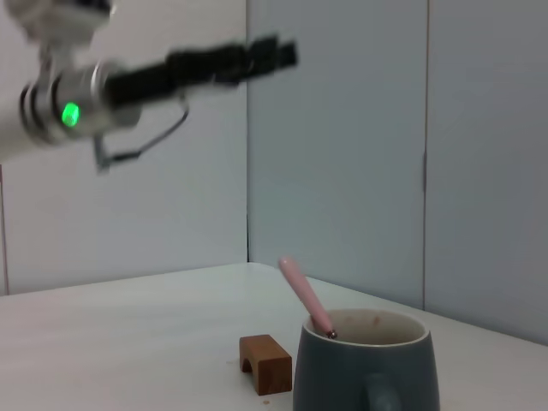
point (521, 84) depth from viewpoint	58 cm
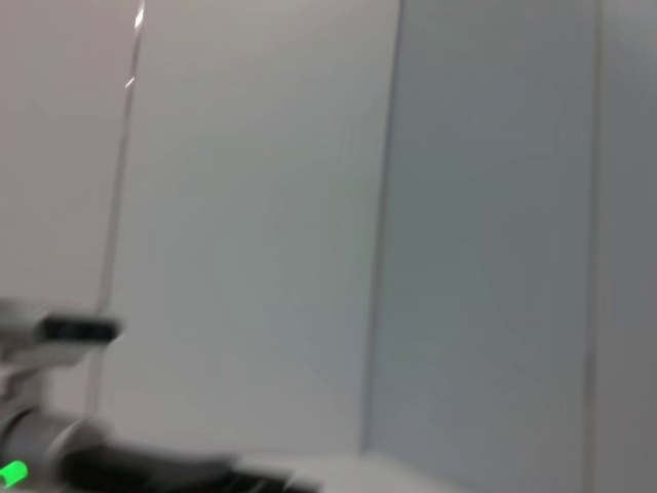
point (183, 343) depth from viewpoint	89 cm
